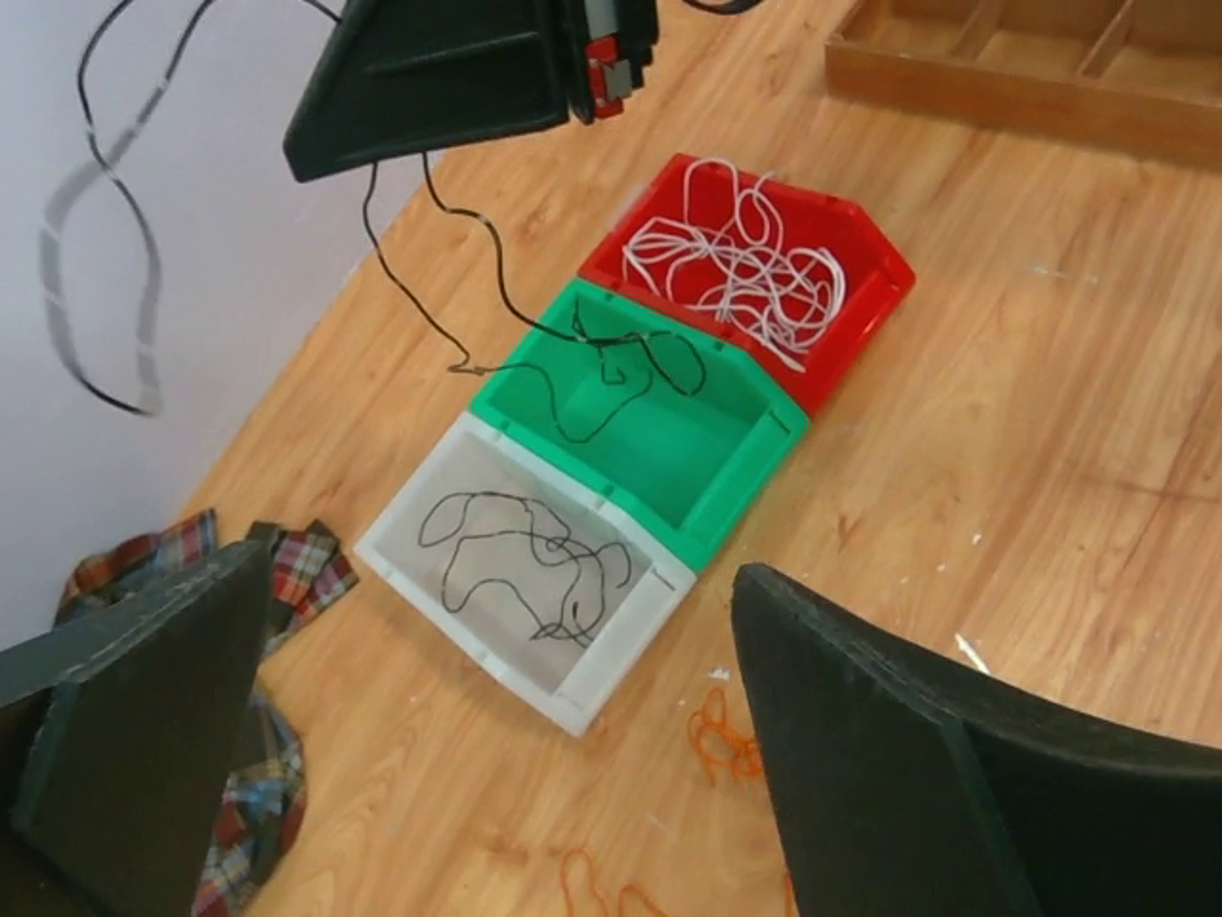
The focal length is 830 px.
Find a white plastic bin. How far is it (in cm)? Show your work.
Location: (529, 568)
Opposite edges: (412, 477), (637, 658)
Span in pixels = √((637 − 412)² + (658 − 477)²) = 289 px
True span ≈ 18.5 cm
Depth = focal length × true span / span in pixels = 830 × 18.5 / 289 = 53.1 cm
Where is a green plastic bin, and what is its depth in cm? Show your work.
Location: (680, 459)
Opposite edges: (533, 329), (760, 490)
Span in pixels = √((760 − 533)² + (490 − 329)²) = 278 px
True span ≈ 18.4 cm
Depth = focal length × true span / span in pixels = 830 × 18.4 / 278 = 54.9 cm
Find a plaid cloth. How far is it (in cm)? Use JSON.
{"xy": [264, 791], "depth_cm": 55.7}
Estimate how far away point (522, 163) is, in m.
0.760
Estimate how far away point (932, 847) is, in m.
0.079
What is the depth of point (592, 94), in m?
0.214
